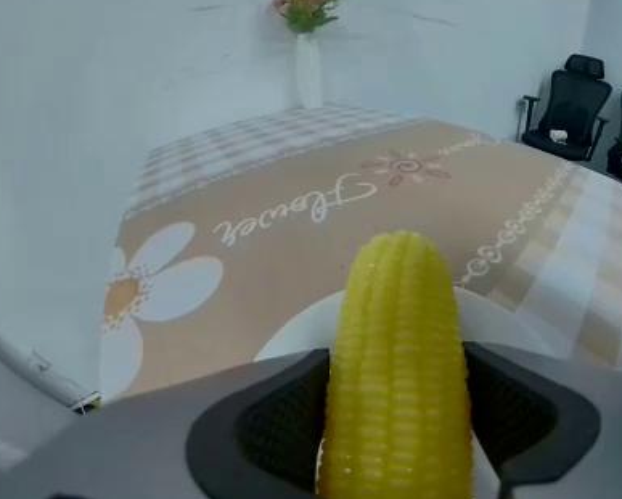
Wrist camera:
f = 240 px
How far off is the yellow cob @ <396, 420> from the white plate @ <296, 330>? Around 8.2 centimetres
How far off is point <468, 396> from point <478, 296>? Around 6.9 centimetres
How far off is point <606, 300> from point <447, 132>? Around 38.2 centimetres
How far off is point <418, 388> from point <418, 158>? Around 29.9 centimetres
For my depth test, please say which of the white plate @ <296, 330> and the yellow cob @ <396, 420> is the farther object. The white plate
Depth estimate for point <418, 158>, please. Around 28.7 centimetres
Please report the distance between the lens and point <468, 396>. Around 6.4 centimetres
